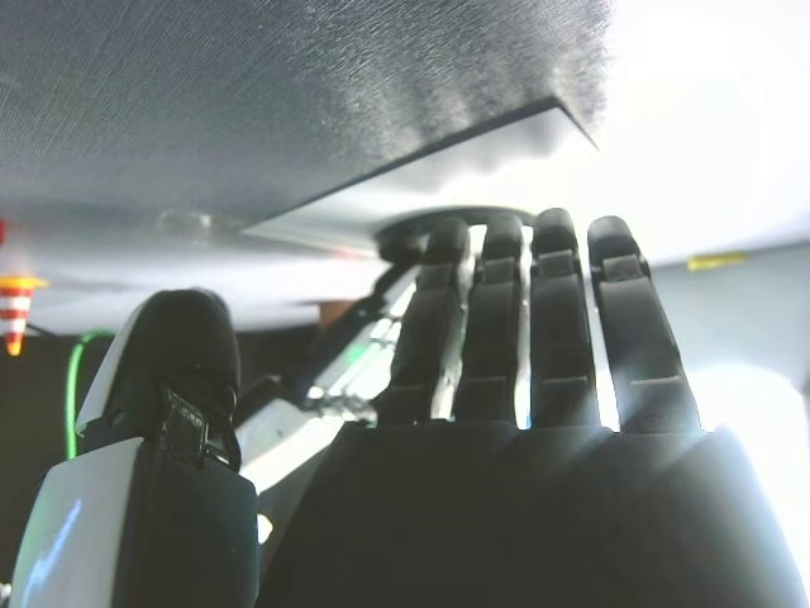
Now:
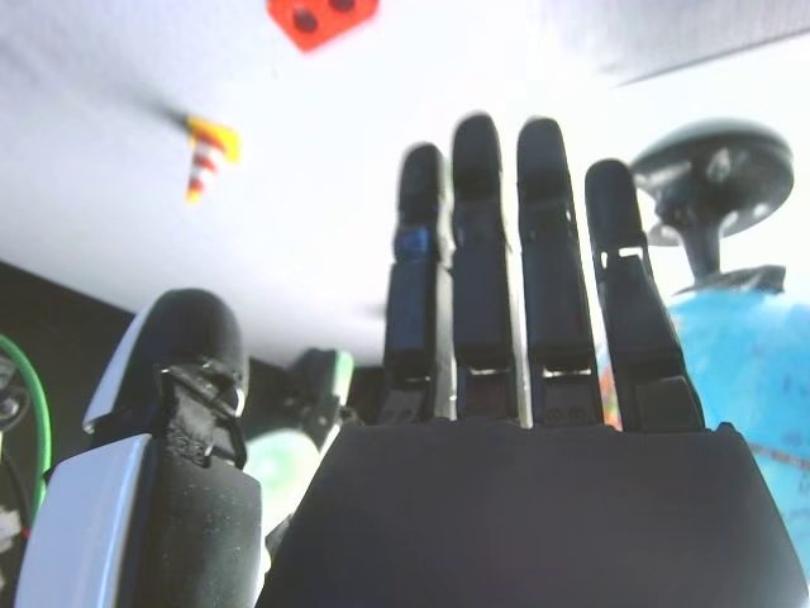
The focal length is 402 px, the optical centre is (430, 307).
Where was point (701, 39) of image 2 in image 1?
[367, 162]
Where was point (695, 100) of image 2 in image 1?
[420, 189]
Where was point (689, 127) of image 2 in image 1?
[439, 200]
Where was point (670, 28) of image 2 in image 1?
[319, 164]
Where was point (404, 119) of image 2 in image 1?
[153, 248]
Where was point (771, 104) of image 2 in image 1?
[511, 175]
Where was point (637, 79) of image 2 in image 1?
[336, 193]
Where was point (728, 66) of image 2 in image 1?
[424, 168]
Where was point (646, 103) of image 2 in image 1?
[370, 200]
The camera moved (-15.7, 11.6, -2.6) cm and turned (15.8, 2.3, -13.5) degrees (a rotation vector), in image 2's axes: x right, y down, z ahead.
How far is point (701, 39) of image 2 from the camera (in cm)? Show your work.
Match in image 1: (367, 162)
Lens distortion: too large to triangulate
Estimated depth ≈ 19.0 cm
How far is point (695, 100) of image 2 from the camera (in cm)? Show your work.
Match in image 1: (420, 189)
Lens distortion: too large to triangulate
Estimated depth ≈ 22.1 cm
